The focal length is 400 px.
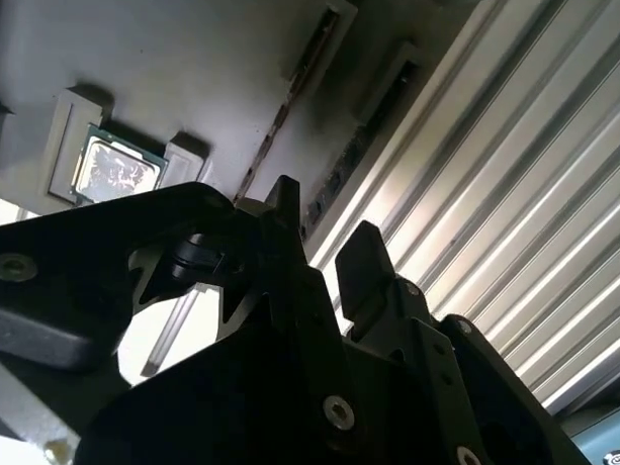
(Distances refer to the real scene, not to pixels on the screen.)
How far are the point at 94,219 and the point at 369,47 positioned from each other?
13.5 centimetres

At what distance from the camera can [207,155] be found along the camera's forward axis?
0.620 feet

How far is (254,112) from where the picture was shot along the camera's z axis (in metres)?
0.18

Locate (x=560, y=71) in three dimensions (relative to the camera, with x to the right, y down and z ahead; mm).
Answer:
(116, -74, 182)

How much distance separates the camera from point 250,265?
107mm

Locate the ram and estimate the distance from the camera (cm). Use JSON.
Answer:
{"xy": [355, 152], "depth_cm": 18.1}

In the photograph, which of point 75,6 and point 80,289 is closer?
point 80,289

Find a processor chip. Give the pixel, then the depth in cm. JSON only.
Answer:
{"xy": [113, 172], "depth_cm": 18.2}

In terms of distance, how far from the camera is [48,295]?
0.07 meters

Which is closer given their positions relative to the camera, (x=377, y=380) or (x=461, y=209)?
(x=377, y=380)

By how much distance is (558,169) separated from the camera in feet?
0.67

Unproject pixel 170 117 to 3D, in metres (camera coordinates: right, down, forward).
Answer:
(-0.064, -0.052, 0.181)

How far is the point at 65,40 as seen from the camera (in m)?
0.17

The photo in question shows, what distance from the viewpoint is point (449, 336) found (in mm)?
108

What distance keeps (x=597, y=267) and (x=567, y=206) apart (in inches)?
1.91

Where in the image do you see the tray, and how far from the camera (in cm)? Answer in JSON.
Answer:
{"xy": [189, 70], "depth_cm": 17.2}

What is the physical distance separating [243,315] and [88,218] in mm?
40

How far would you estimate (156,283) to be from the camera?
0.305 ft

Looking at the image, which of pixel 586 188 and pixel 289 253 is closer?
pixel 289 253

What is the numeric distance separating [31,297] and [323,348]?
0.162ft
